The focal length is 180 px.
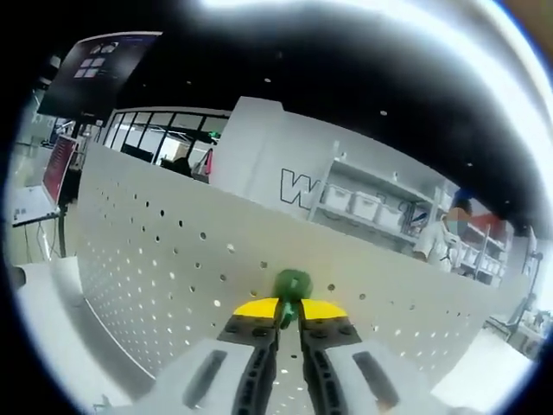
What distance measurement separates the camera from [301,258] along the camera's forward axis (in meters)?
0.122

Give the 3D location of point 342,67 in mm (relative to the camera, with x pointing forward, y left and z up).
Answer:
(1578, -660, 1692)

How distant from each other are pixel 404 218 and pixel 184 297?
9.267 ft

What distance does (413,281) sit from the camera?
110 millimetres

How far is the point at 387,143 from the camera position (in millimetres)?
2556

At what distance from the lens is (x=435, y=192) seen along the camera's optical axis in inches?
69.15

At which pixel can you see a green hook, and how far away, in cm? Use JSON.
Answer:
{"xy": [292, 284], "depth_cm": 11.7}

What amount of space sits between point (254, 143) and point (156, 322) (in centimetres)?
279.7

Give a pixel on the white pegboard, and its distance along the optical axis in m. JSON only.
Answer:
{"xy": [173, 260], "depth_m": 0.136}

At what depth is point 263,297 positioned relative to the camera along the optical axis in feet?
0.409

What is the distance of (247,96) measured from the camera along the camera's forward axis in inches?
105.82

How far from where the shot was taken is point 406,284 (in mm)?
111

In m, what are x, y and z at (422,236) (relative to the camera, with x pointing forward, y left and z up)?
(1.183, -1.108, -0.203)

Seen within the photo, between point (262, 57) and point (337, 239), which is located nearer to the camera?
point (337, 239)

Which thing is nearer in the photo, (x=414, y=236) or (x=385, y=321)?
(x=385, y=321)

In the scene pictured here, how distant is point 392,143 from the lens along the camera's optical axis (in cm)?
248.3

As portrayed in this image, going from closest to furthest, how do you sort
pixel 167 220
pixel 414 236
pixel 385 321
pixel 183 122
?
pixel 385 321 → pixel 167 220 → pixel 414 236 → pixel 183 122

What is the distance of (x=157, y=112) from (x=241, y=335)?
18.223 feet

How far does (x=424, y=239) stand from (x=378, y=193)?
51.88 inches
